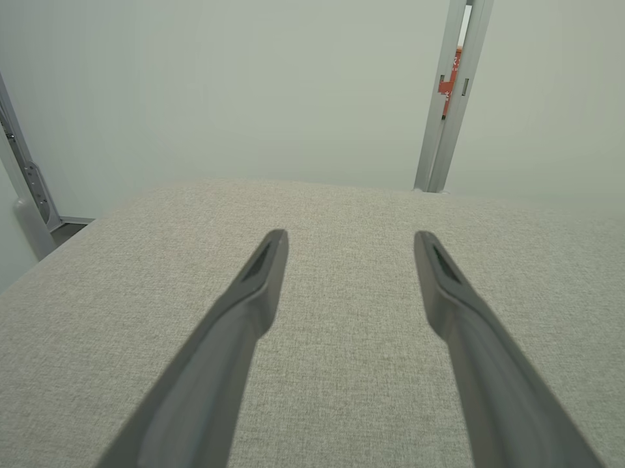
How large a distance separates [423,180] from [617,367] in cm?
60.1

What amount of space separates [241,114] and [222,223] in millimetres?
446

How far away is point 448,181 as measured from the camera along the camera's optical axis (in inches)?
29.60

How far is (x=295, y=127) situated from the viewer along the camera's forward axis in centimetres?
72.5

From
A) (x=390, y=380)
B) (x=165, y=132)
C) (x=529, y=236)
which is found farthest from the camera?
(x=165, y=132)

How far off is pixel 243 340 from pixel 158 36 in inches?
30.94

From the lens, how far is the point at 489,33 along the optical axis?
1.885 ft

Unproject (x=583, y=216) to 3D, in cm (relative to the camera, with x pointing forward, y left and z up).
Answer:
(40.9, -38.4, 2.5)

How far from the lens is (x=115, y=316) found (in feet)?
0.848

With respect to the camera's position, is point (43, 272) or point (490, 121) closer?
point (43, 272)

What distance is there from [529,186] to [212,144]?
2.559ft

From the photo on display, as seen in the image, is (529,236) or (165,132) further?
(165,132)

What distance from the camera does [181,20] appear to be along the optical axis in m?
0.635

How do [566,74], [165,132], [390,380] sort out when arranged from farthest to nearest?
[165,132] > [566,74] > [390,380]

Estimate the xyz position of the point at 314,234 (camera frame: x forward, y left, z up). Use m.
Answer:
(0.344, -0.004, 0.000)

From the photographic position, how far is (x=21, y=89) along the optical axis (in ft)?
2.460

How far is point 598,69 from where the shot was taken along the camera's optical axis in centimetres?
57.3

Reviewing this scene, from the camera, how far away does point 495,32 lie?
0.572 m

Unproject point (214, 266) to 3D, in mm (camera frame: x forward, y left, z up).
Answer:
(303, 89, -29)

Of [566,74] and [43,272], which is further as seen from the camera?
[566,74]

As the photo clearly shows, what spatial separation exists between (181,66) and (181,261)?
557mm

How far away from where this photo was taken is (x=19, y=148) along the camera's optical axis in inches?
32.68

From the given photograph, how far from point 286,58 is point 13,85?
0.646 metres
